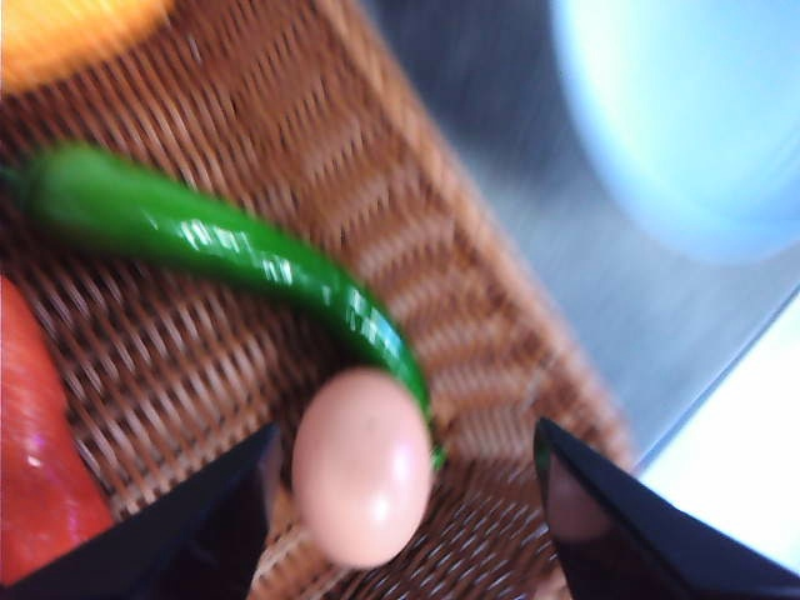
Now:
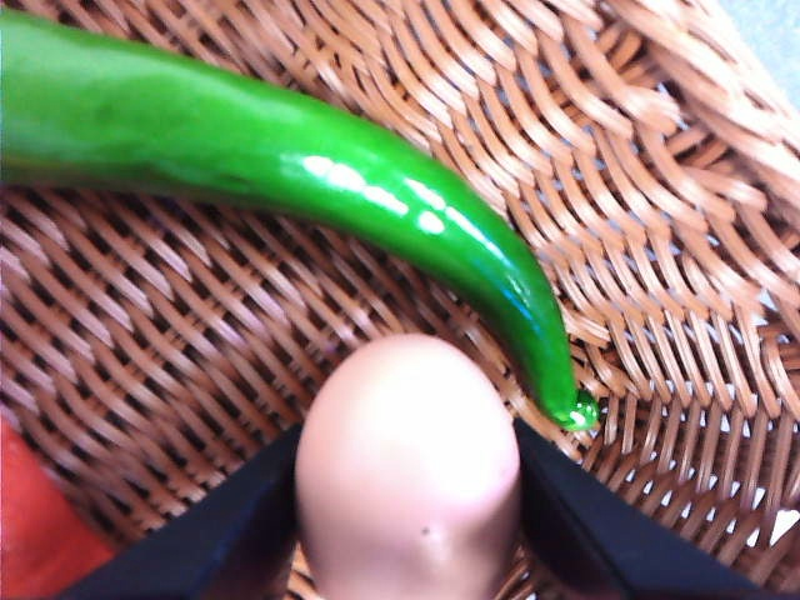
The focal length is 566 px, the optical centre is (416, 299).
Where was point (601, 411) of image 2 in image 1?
[446, 473]
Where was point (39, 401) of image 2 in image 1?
[74, 401]
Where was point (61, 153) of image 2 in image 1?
[177, 244]
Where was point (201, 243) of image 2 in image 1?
[212, 316]
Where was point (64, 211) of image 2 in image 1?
[131, 281]
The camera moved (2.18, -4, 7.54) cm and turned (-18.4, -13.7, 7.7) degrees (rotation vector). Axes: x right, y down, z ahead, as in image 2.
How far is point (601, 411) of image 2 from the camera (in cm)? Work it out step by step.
In image 1: (446, 473)
Lens distortion: small
Without the rotation = (446, 473) rotated by (18.4, 13.7, -7.7) degrees = (594, 274)
Shift in y = 274 - 411 = -137 px
Pixels from centre = 274 - 299 = -25 px
Depth = (focal length × move down - pixels from centre × move ahead) / shift = (566 × (-4) - (-25) × 7.54) / (-137) = (-2264 - (-188.5)) / (-137) = -2075.5 / (-137) = 15.1 cm
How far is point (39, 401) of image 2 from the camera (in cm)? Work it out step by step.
In image 1: (74, 401)
Lens distortion: small
Without the rotation = (74, 401) rotated by (18.4, 13.7, -7.7) degrees = (245, 248)
Shift in x = 245 - 39 = 206 px
Pixels from centre = 245 - 416 = -171 px
Depth = (focal length × move right - pixels from centre × move ahead) / shift = (566 × 2.18 - (-171) × 7.54) / 206 = (1233.88 - (-1289.34)) / 206 = 2523.22 / 206 = 12.2 cm
